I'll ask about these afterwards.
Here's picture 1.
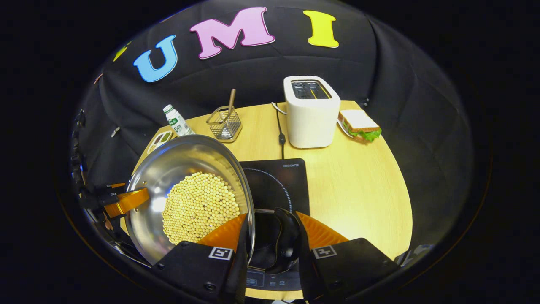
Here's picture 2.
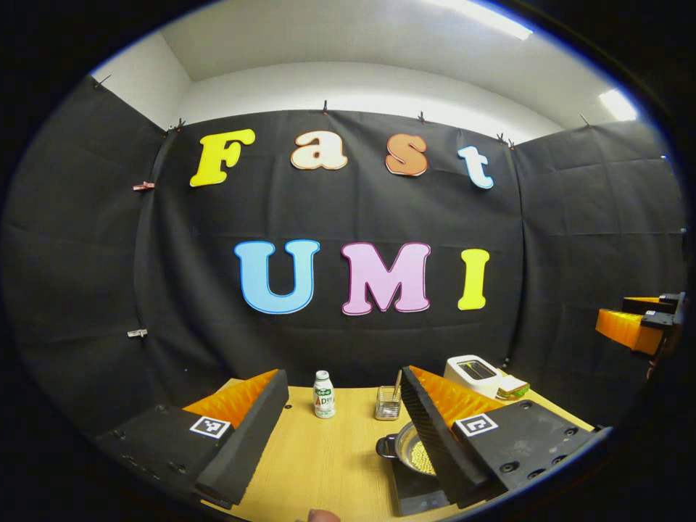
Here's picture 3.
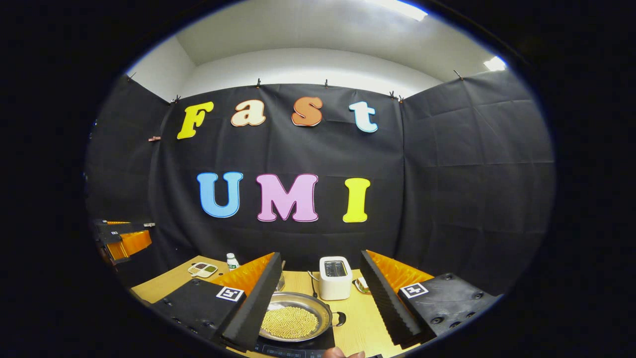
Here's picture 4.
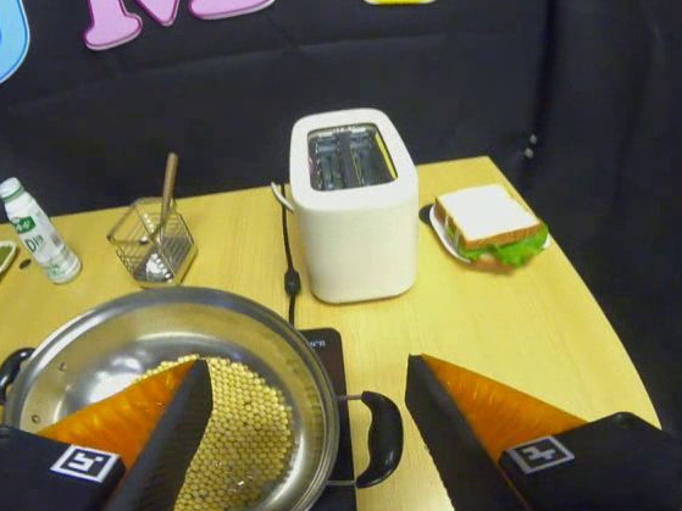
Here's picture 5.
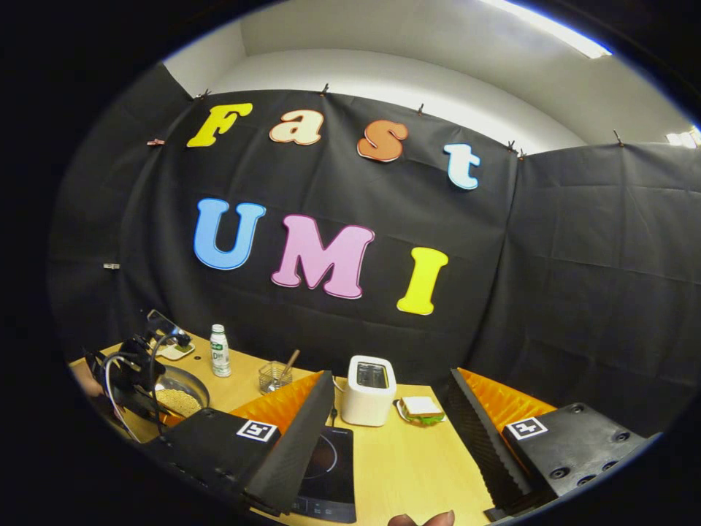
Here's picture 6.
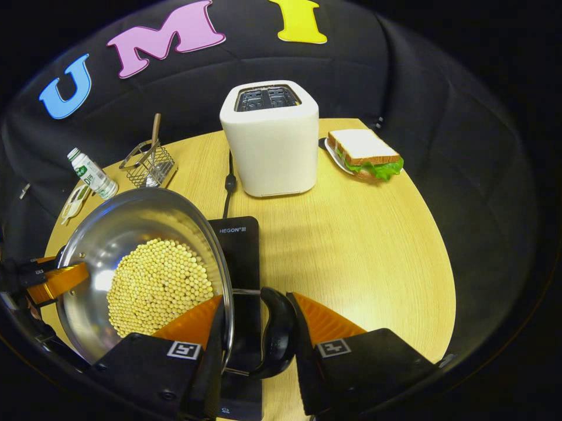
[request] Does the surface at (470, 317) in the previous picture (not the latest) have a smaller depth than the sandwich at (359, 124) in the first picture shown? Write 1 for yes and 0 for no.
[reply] 0
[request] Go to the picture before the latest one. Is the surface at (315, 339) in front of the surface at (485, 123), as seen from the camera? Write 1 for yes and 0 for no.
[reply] 1
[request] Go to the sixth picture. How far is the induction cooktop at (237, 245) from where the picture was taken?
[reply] 0.210 meters
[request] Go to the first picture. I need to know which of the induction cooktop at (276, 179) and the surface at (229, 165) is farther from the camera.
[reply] the induction cooktop at (276, 179)
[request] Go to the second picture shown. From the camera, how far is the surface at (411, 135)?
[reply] 0.960 meters
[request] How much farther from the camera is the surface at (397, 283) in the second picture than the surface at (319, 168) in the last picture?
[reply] 0.568 meters
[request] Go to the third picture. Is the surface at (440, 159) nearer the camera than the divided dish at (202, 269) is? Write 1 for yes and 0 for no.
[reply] 0
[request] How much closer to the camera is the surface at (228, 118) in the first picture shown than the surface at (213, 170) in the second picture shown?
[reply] 0.461 meters
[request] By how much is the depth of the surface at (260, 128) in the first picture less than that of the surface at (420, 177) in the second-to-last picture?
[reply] 0.507 meters
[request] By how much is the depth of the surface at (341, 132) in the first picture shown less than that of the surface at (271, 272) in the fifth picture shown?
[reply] 0.565 meters
